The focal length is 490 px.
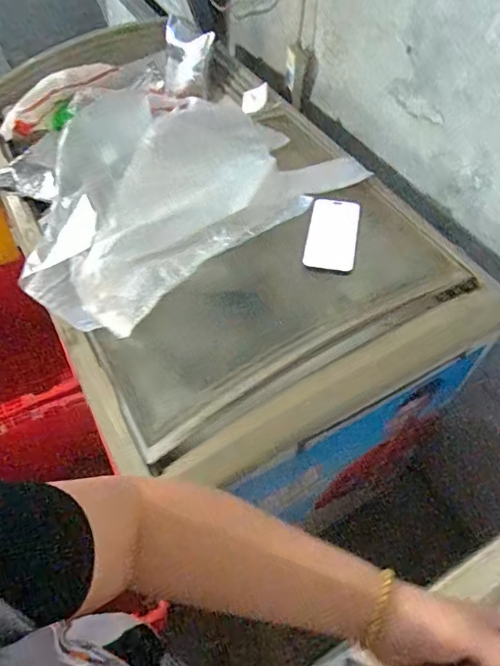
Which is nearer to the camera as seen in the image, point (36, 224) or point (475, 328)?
point (475, 328)

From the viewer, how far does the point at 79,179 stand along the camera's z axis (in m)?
0.943

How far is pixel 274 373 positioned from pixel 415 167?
2.001ft

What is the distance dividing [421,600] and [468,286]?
527mm

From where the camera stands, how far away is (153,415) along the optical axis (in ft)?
2.263

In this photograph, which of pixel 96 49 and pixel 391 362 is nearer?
pixel 391 362

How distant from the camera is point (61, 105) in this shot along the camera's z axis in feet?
3.504

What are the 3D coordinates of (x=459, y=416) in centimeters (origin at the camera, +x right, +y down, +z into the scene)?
(42.4, 16.9, 98.5)

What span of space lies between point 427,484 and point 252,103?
0.918 meters

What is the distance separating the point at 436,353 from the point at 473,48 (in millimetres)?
521

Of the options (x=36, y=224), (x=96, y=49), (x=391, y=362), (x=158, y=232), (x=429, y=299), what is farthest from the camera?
(x=96, y=49)

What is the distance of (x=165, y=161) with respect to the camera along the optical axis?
3.068 feet

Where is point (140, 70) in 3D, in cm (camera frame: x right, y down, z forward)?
(-29.4, -70.7, 130.5)

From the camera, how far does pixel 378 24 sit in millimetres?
984

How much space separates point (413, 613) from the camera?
12.30 inches

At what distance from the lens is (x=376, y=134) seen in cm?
107.8

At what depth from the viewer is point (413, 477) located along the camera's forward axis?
1.012 meters

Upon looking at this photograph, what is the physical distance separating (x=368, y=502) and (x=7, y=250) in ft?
4.183

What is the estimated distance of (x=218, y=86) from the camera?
3.916 ft

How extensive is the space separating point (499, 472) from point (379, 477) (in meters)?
0.231

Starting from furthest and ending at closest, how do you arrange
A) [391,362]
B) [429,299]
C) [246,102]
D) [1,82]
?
1. [1,82]
2. [246,102]
3. [429,299]
4. [391,362]

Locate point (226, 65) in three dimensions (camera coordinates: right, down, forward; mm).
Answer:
(-56, -646, 1171)

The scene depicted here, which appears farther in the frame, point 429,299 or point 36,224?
point 36,224
